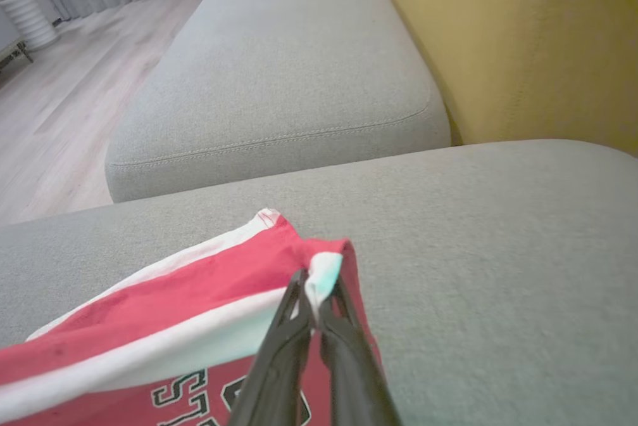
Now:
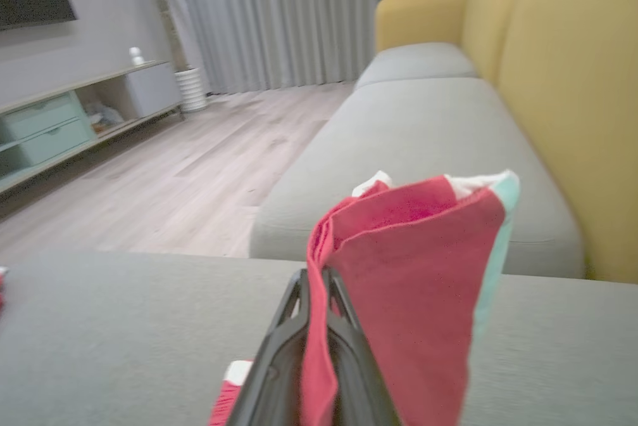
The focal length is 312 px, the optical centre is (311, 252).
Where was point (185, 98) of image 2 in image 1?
[24, 33]
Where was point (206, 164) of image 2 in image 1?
[69, 110]
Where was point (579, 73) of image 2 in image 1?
out of view
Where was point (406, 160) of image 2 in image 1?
[263, 53]
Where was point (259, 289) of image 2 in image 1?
[93, 238]
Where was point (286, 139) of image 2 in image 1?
[159, 60]
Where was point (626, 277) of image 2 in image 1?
[488, 139]
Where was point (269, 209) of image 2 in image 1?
[116, 144]
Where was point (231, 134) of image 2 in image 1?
[94, 66]
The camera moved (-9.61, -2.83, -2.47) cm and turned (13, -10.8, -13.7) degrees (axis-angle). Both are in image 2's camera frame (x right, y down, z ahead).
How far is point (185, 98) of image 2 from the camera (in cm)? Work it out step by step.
Same point in image 1: (24, 33)
Lens distortion: too large to triangulate
Estimated depth: about 295.1 cm
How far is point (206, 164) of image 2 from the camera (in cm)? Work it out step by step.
Same point in image 1: (69, 110)
Lens distortion: too large to triangulate
Estimated depth: about 184.8 cm
